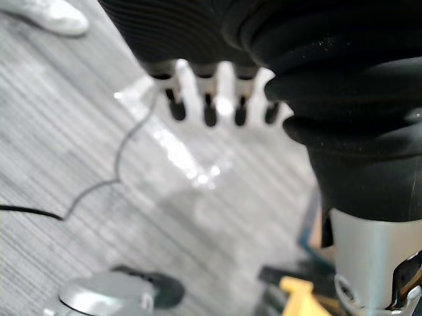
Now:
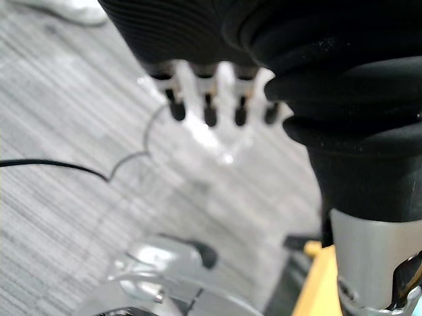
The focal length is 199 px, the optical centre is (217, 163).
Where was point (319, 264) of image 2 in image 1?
[293, 306]
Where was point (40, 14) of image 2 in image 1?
[15, 20]
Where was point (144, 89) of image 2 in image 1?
[121, 105]
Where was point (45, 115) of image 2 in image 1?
[3, 126]
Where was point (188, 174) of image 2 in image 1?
[160, 197]
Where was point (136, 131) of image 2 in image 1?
[107, 149]
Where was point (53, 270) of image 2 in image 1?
out of view
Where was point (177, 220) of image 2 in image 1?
[142, 249]
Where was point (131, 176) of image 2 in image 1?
[94, 198]
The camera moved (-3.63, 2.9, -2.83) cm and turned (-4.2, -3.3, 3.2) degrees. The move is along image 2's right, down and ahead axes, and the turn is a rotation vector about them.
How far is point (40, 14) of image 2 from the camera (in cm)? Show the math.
In image 1: (15, 20)
Lens distortion: too large to triangulate
Depth by eye ≈ 53.9 cm
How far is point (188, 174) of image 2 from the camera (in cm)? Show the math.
In image 1: (160, 197)
Lens distortion: small
With the camera's turn undone = (160, 197) rotated by (4.2, 3.3, -3.2) degrees = (174, 184)
Disparity in x = 174 − 188 = -14 px
Pixels from centre = 174 − 217 = -43 px
Depth = (focal length × move right − pixels from centre × move ahead) ÷ disparity = (199 × (-3.63) − (-43) × (-2.83)) ÷ (-14) = (-722.37 − 121.69) ÷ (-14) = -844.06 ÷ (-14) = 60.3 cm
